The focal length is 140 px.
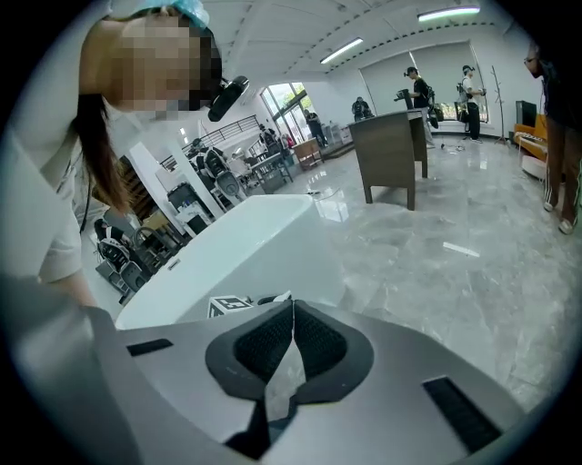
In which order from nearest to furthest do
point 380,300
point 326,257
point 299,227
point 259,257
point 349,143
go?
point 259,257 < point 299,227 < point 326,257 < point 380,300 < point 349,143

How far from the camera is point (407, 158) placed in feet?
2.361

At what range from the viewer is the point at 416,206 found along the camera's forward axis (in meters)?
0.934

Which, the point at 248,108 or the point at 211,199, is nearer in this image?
the point at 211,199

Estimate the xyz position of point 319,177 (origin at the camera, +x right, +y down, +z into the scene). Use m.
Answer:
(0.540, -1.170, 2.711)

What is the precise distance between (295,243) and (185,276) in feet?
2.211

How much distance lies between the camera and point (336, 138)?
4.412m

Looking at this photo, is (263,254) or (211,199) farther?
(211,199)

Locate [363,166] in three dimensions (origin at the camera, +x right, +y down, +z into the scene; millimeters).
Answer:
(608, -588, 1057)

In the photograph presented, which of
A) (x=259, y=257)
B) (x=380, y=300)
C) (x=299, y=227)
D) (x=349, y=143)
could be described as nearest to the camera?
(x=259, y=257)

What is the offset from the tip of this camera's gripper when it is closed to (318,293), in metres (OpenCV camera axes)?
(0.114, 0.205, 0.450)

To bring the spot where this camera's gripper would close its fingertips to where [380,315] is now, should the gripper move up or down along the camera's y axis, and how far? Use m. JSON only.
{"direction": "down", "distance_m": 0.341}

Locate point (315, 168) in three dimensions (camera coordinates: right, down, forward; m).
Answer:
(0.595, -1.817, 3.581)

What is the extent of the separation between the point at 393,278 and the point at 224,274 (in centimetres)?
80.6

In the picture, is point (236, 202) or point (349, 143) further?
point (349, 143)

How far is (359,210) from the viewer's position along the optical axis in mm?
1256

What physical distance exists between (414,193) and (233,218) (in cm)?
135.0

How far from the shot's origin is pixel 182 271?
25.89 inches

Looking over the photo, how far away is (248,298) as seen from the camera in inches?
13.45

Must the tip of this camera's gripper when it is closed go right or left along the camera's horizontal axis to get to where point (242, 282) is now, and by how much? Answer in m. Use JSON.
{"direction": "left", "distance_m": 0.125}

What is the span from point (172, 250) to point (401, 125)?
383.5 centimetres

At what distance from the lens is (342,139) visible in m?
4.227

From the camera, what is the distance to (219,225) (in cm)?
86.0

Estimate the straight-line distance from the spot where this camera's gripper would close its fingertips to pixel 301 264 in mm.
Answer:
341

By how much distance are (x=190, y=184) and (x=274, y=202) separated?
3018 millimetres

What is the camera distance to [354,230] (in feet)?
3.558

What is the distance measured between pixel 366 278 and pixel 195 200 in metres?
3.386
